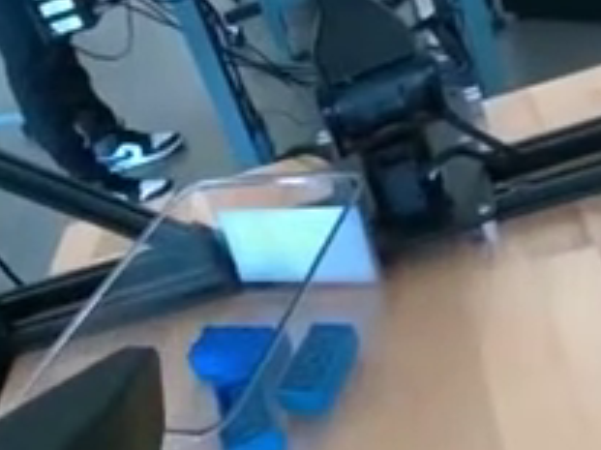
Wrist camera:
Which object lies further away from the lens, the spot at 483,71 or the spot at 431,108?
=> The spot at 483,71.
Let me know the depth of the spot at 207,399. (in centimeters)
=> 65.5 cm or so.
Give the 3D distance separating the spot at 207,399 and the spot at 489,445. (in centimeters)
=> Roughly 21.1 cm in a straight line.
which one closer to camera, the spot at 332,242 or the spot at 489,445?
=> That's the spot at 489,445.
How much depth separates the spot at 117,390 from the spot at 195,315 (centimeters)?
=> That's about 64.4 cm.
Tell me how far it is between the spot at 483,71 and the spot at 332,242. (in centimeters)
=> It's about 159.3 cm.
